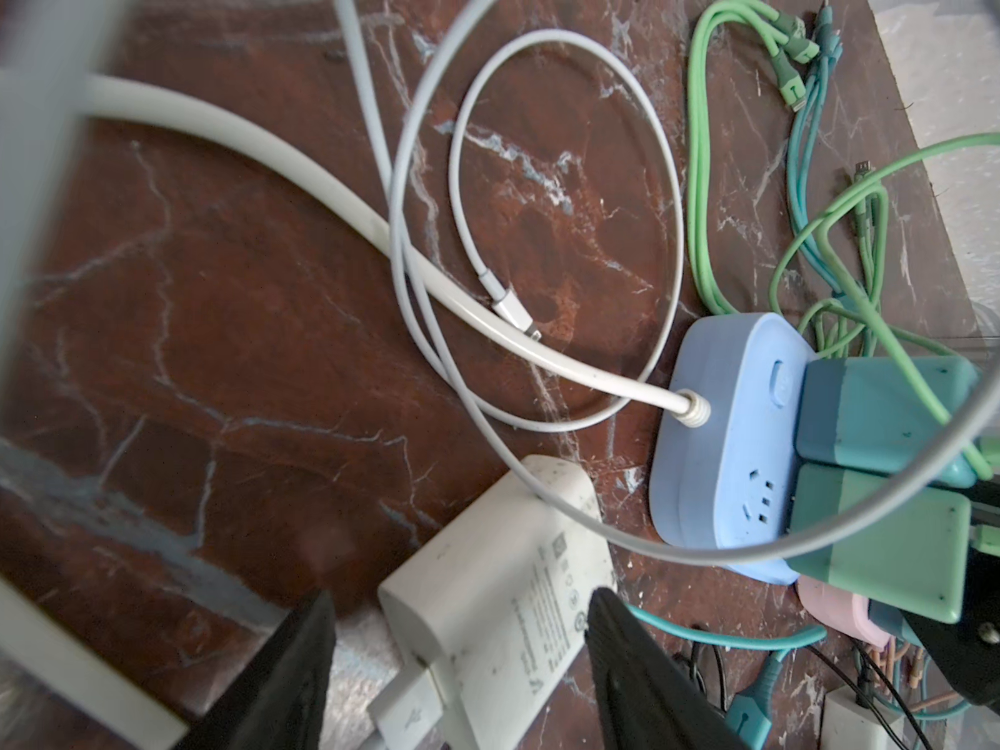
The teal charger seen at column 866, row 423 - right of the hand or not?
yes
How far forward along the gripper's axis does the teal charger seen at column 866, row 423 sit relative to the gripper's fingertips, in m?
Estimated 0.071 m.
